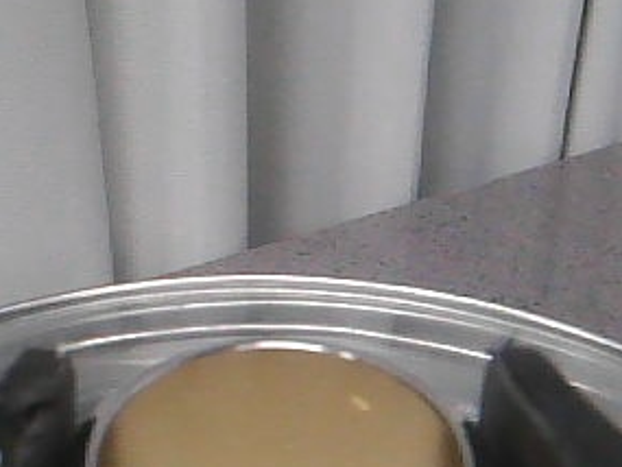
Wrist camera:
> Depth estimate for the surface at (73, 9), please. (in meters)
Roughly 0.434 meters from the viewpoint.
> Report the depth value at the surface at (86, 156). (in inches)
That's 18.4 inches.
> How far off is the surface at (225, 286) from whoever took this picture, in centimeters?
Roughly 24.6 centimeters from the viewpoint.
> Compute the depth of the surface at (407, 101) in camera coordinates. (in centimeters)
57.4 centimeters from the camera.
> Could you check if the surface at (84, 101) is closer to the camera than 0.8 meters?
Yes.
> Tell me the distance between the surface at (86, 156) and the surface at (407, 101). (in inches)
Around 7.4 inches.
